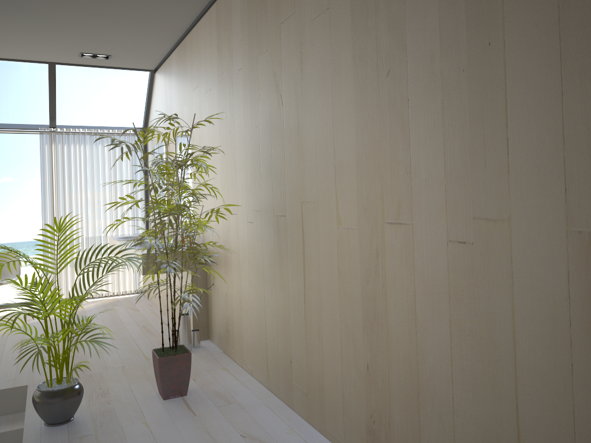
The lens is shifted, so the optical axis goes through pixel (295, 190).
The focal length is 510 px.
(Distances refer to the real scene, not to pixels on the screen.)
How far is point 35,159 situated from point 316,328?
15025mm

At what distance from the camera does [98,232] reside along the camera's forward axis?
20.7 ft

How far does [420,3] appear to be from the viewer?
1.83 metres

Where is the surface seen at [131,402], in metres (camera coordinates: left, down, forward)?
(0.98, 1.26, 3.04)

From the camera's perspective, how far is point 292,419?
2.75 meters

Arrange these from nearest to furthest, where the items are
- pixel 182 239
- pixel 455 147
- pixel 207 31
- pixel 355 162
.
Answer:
pixel 455 147 < pixel 355 162 < pixel 182 239 < pixel 207 31

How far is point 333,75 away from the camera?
7.82 feet

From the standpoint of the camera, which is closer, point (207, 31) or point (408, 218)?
point (408, 218)

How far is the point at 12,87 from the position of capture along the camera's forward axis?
1507 cm

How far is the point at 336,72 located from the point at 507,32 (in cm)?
97

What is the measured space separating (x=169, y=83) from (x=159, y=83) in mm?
579

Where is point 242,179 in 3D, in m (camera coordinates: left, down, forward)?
(0.36, -0.08, 3.51)

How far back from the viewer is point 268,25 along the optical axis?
3.04 meters

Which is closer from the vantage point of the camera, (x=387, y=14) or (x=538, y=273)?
(x=538, y=273)

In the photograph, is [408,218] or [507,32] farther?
[408,218]

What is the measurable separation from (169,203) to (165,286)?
7.79 ft

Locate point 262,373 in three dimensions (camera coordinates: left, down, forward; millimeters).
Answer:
(213, 1171, 3274)

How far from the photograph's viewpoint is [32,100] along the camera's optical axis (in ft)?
50.2

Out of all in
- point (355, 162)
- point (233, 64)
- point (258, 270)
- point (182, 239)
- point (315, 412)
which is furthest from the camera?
point (233, 64)

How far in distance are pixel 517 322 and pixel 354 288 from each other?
875 mm

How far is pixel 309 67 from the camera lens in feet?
8.51

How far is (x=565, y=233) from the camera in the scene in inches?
52.8

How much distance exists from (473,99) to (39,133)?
225 inches
